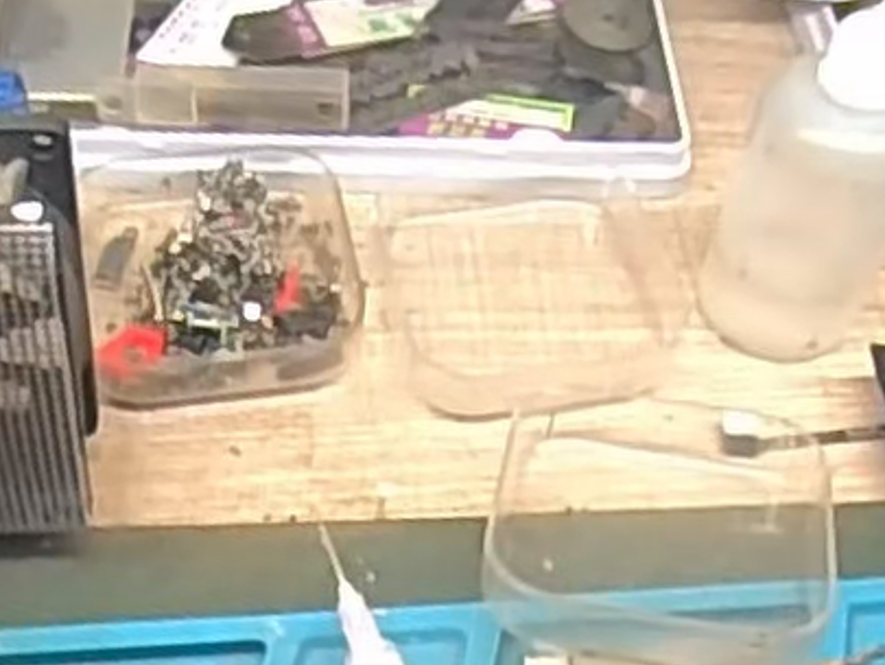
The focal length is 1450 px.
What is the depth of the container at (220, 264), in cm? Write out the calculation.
Endpoints: (84, 283), (361, 283)
True span ≈ 6.1 cm
Apparent span = 361 - 84 = 277 px
Distance = focal length * true span / apparent span = 1450 * 6.1 / 277 = 31.9 cm
